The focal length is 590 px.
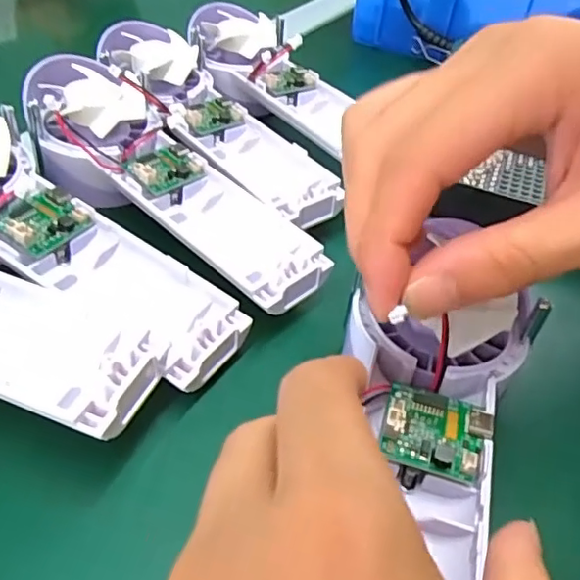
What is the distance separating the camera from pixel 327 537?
94 mm

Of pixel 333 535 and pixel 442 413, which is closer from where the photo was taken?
pixel 333 535

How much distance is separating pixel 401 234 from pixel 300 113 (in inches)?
8.31

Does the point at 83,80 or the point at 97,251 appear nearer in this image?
the point at 97,251

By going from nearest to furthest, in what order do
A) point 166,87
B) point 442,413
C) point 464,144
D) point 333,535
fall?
1. point 333,535
2. point 464,144
3. point 442,413
4. point 166,87

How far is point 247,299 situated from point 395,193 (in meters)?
0.089

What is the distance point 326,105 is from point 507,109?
21.0 centimetres

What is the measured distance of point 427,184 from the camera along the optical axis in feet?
0.515

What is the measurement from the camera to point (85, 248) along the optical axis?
0.244 m

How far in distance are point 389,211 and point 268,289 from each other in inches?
3.22

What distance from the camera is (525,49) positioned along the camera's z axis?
0.480 feet

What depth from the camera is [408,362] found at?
199mm

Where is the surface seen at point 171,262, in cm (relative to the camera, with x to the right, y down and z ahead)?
(-4.7, -1.1, 23.4)

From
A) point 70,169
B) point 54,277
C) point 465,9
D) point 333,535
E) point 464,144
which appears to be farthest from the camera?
point 465,9

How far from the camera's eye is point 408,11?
45.8 centimetres

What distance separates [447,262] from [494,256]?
1.3cm

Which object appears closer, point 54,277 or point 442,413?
point 442,413

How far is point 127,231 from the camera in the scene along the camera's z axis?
9.52 inches

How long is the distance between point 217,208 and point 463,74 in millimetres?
139

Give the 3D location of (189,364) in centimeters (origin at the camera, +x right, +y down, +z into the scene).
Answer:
(-3.5, 2.6, 20.7)

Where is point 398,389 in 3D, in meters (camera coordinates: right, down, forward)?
(0.035, 0.032, 0.190)

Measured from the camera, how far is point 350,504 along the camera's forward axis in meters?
0.099

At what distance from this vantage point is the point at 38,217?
24.0 centimetres
